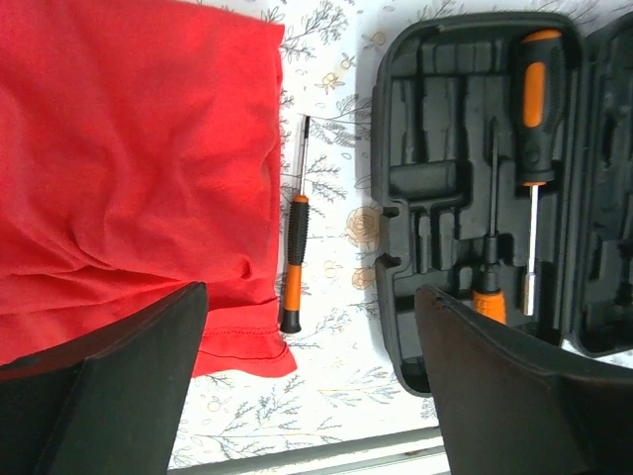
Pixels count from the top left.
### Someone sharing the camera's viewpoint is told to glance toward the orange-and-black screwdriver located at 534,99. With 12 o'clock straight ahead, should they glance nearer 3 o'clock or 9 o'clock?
3 o'clock

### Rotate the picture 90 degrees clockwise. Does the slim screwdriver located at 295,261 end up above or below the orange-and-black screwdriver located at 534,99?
above

